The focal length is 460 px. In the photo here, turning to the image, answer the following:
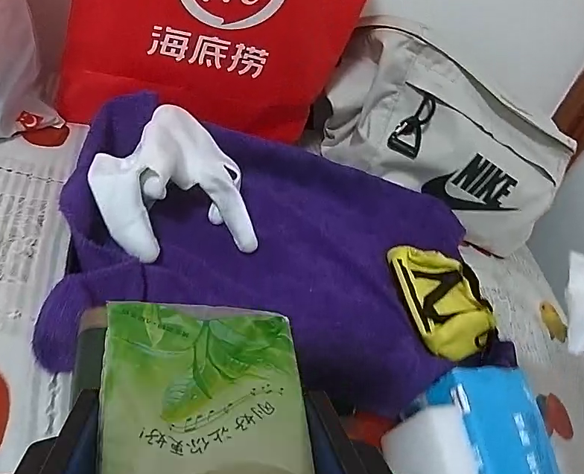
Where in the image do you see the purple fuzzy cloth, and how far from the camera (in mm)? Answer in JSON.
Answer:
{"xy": [285, 245], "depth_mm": 355}

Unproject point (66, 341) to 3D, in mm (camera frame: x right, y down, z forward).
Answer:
(-105, 49, 193)

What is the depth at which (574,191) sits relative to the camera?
0.680 metres

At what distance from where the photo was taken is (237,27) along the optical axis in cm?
33.6

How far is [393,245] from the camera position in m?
0.427

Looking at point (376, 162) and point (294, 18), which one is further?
point (376, 162)

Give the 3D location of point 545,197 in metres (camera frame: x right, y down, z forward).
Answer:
(0.326, -0.057, 0.518)

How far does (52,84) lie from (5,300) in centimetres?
21.6

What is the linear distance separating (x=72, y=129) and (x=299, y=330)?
9.83 inches

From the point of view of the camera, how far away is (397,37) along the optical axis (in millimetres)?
398

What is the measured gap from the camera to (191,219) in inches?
12.89

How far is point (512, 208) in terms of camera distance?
495mm

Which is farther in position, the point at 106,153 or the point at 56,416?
the point at 106,153

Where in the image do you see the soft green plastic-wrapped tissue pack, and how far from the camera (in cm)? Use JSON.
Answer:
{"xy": [207, 449], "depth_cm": 9.1}

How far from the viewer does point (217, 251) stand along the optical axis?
316mm

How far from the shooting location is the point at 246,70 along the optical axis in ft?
1.201

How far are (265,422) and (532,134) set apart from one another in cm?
51.3

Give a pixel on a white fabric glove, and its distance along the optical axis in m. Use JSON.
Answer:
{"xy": [176, 145], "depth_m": 0.294}

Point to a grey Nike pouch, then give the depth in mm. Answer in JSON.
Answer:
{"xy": [442, 141], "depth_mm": 433}

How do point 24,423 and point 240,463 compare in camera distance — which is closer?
point 240,463

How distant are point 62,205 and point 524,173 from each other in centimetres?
47.9
